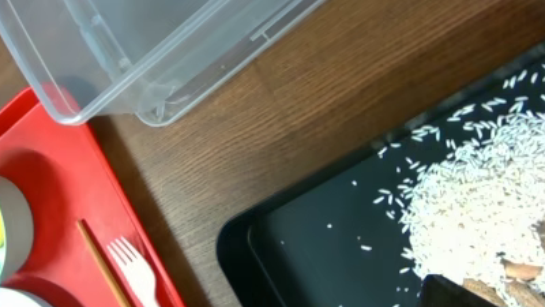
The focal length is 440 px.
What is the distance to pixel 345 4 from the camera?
30.8 cm

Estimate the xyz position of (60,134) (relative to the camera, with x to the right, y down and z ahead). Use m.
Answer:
(-0.190, -0.017, 0.373)

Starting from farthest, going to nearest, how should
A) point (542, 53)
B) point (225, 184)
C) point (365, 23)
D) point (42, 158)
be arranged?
point (42, 158) → point (225, 184) → point (365, 23) → point (542, 53)

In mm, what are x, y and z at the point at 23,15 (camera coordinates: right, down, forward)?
(-172, -95, 280)

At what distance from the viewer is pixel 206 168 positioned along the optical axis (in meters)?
0.342

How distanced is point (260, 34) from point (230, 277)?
6.90 inches

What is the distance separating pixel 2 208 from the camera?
0.345 meters

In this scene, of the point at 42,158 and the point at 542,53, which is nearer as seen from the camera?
the point at 542,53

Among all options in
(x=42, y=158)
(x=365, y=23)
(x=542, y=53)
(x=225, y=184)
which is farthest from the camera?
(x=42, y=158)

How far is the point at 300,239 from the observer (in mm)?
323

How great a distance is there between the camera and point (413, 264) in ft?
0.998

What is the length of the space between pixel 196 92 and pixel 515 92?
20.8cm

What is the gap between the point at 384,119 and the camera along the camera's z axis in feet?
1.006

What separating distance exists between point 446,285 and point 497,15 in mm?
243

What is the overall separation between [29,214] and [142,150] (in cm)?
13.1

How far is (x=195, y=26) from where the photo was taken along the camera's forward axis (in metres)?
0.228

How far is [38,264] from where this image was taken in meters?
0.388

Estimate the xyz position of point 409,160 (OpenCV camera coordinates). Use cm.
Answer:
(8.6, 0.4, 30.1)

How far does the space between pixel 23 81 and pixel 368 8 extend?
0.311 m

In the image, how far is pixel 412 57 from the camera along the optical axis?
299mm

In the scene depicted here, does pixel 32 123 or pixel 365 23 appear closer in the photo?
pixel 365 23

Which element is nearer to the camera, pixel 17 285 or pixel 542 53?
pixel 542 53

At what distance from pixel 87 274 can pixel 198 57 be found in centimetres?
22.0
